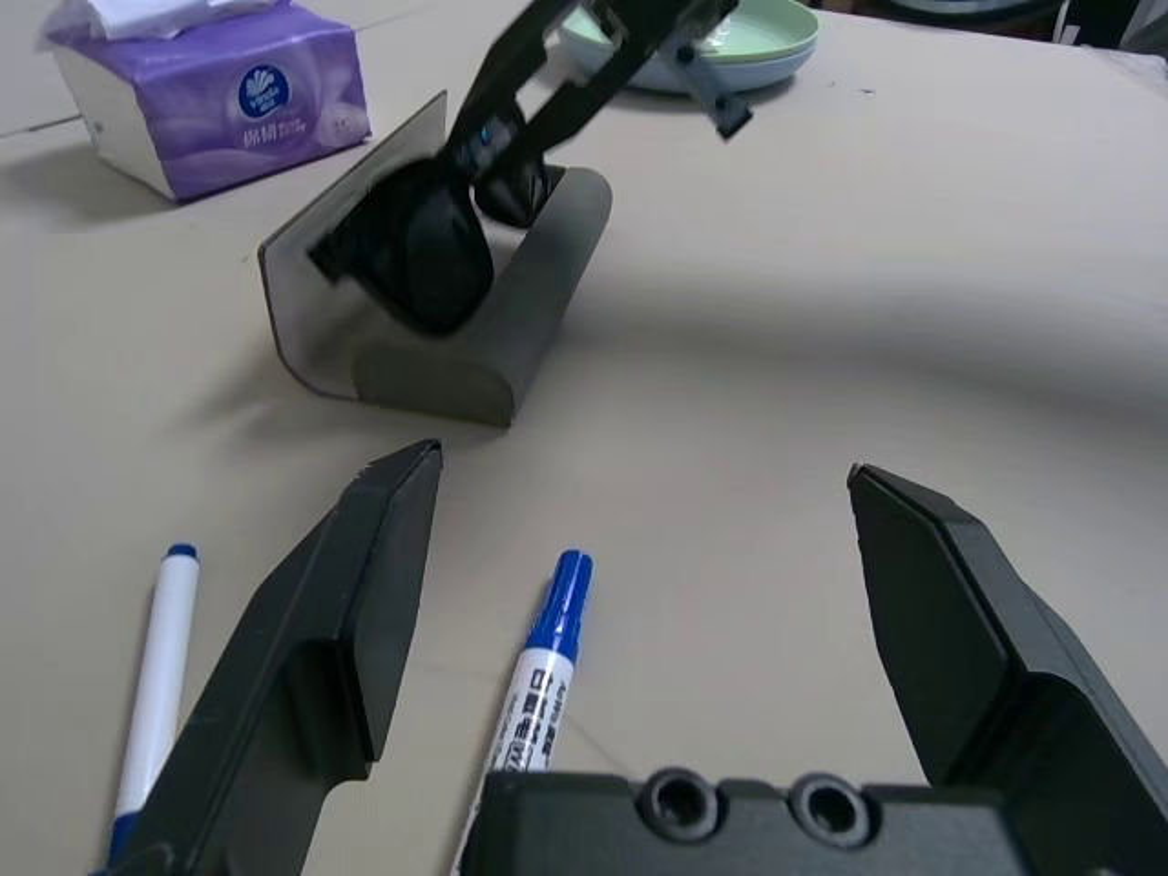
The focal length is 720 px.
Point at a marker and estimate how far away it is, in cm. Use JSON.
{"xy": [524, 730], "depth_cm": 16.4}
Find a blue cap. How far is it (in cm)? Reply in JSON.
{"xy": [557, 625], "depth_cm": 18.6}
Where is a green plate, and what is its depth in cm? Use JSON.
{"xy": [763, 28], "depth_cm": 56.4}
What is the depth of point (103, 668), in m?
0.186
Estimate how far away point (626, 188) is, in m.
0.388
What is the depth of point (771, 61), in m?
0.473
